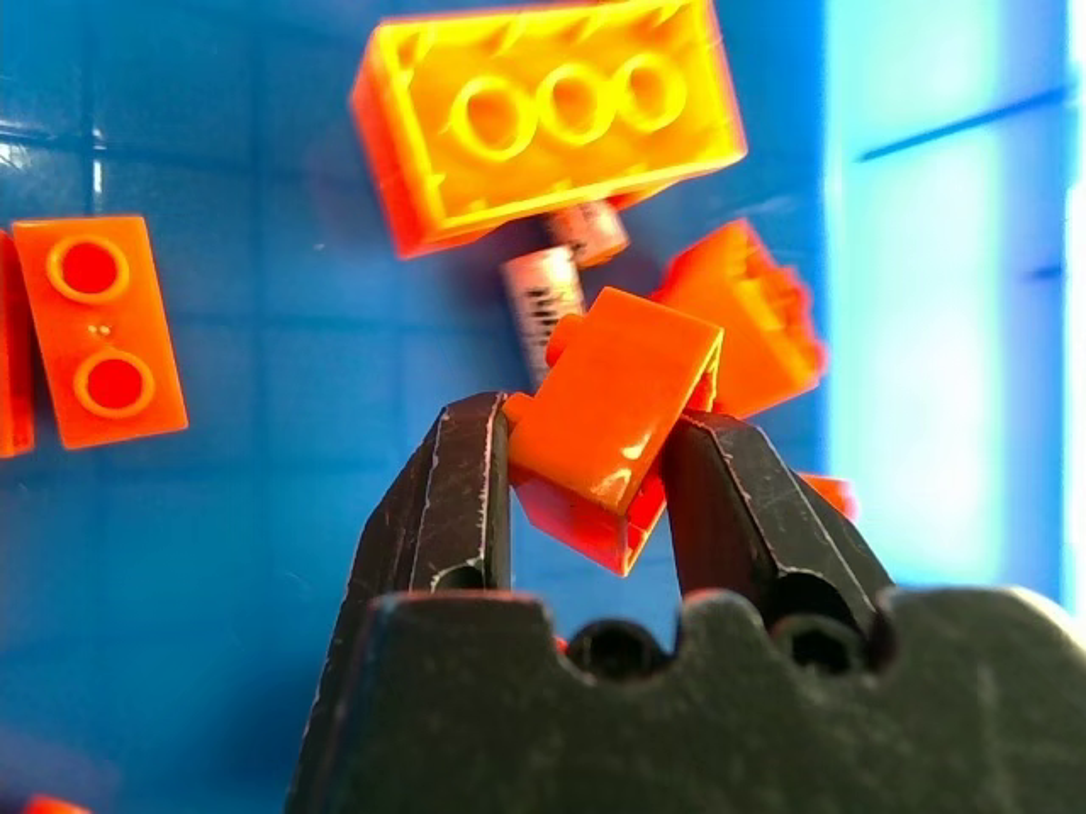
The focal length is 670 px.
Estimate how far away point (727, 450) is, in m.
0.087
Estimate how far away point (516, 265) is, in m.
0.138
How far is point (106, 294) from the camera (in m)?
0.095
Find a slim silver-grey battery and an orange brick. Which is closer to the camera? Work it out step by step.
Slim silver-grey battery: pixel (545, 292), depth: about 13.5 cm
Orange brick: pixel (89, 267), depth: about 9.6 cm
Comparison: 9.6 < 13.5
Closer: orange brick
